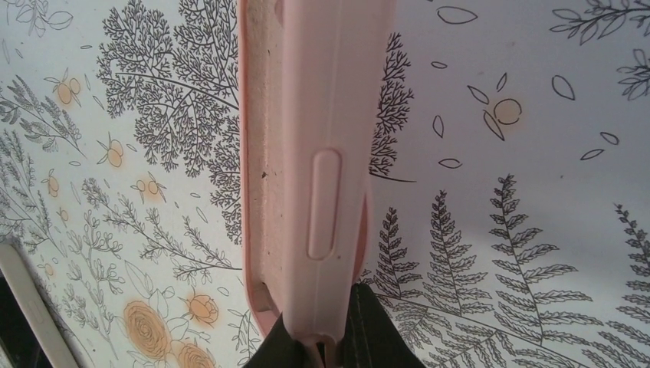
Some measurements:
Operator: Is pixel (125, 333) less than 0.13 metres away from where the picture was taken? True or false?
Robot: False
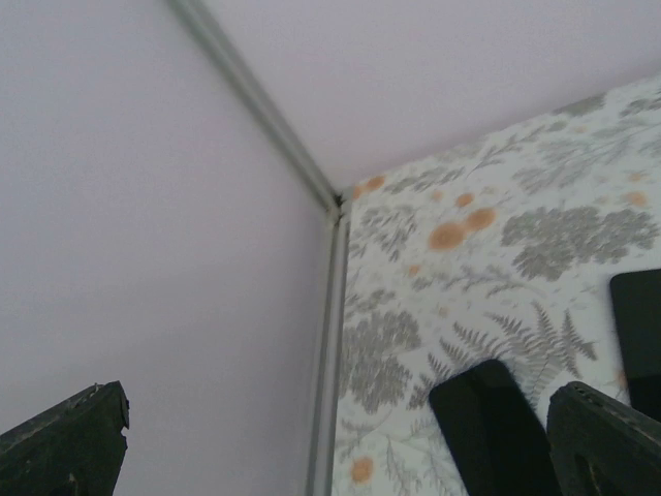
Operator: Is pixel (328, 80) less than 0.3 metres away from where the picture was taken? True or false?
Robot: False
